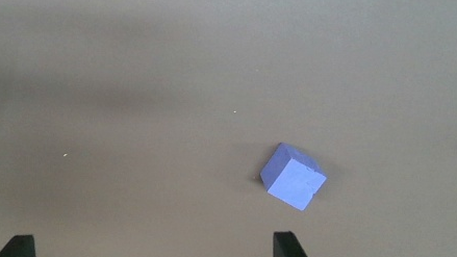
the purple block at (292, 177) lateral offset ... right: 6 in
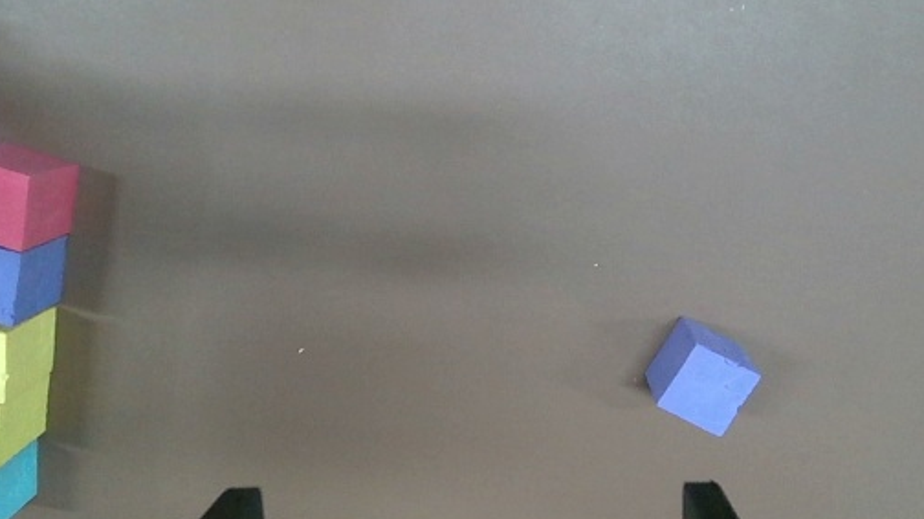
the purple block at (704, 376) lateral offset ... right: 6 in
